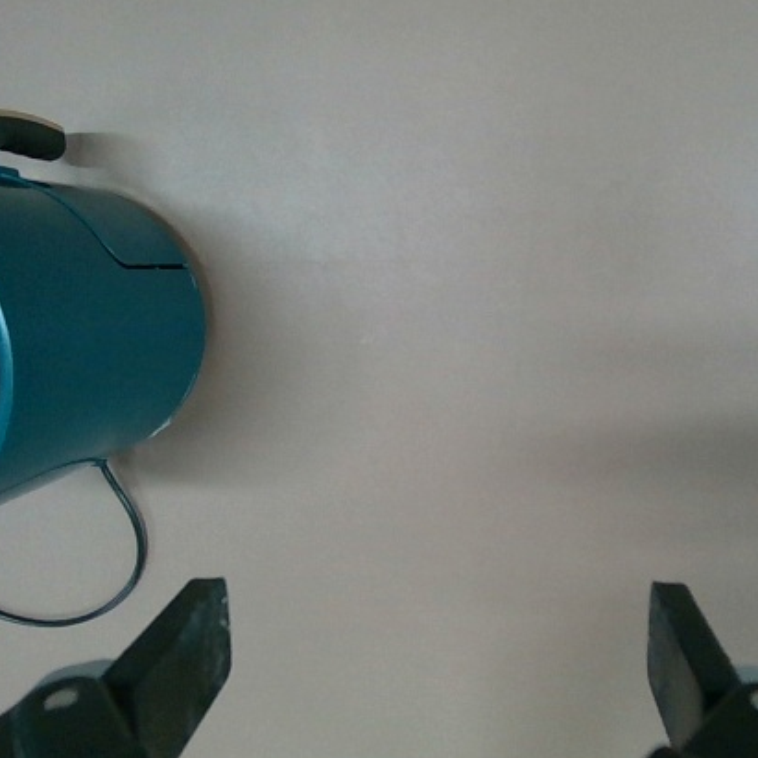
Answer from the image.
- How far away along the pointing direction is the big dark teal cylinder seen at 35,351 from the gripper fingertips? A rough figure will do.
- 9 inches ahead.
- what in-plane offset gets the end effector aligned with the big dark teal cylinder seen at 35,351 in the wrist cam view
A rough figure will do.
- 9 inches to the left and 2 inches up, roughly.
